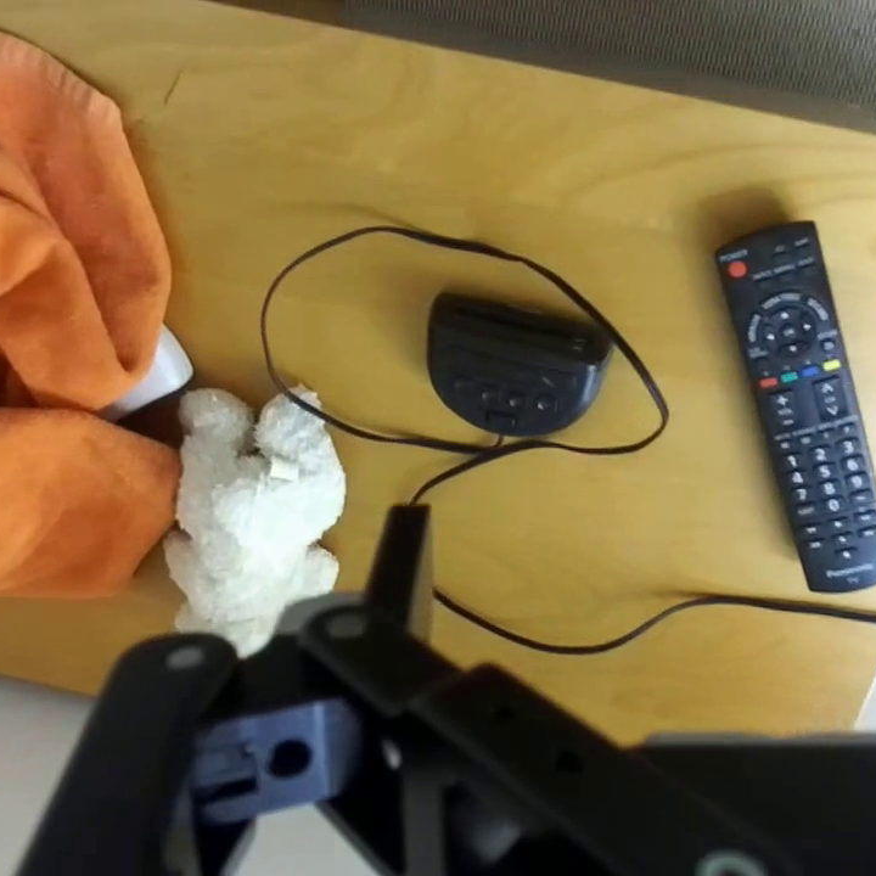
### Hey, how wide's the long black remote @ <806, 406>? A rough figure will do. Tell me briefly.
About 5 centimetres, judging by the image.

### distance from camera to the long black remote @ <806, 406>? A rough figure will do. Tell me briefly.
Depth: 46 centimetres.

